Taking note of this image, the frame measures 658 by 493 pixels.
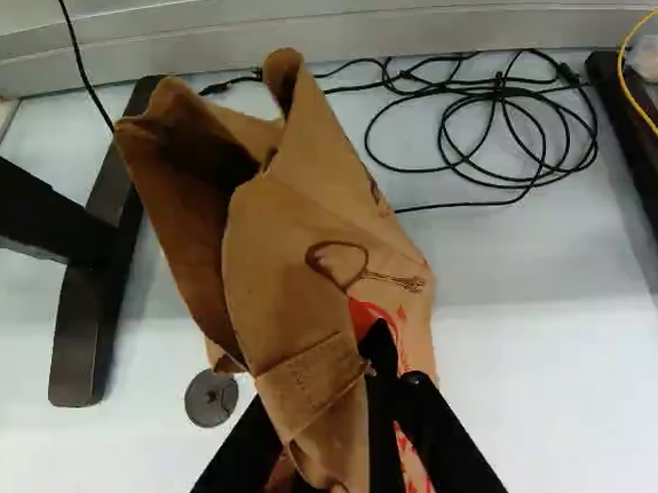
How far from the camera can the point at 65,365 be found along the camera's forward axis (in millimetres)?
386

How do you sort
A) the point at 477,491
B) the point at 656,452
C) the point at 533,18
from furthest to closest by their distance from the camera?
the point at 533,18 → the point at 656,452 → the point at 477,491

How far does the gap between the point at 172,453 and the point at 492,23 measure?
2.895 ft

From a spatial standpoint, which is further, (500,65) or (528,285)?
(500,65)

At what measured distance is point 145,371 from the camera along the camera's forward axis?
401 mm

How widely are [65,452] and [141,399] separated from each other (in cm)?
12.0

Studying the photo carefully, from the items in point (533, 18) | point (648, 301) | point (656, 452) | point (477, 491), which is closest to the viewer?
point (477, 491)

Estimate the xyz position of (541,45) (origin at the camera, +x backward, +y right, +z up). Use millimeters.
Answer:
(-540, 435, 413)

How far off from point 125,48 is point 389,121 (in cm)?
52.9

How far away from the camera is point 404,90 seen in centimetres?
55.1

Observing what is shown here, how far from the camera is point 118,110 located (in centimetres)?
60.9

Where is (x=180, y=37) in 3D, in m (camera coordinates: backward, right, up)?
(-0.556, -0.277, 0.393)

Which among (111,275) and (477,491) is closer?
(477,491)

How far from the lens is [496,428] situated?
32.2 cm

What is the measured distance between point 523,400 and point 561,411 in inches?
1.99

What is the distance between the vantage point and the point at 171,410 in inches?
14.83

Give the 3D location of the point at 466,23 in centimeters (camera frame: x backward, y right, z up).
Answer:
(-51.7, 26.0, 42.1)

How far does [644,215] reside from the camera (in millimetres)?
404

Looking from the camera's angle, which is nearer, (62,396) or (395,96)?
(62,396)

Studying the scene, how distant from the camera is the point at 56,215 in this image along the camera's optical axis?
0.356 metres

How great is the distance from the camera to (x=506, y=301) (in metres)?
0.381

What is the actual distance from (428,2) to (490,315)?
55.0cm

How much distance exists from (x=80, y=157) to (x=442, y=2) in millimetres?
738
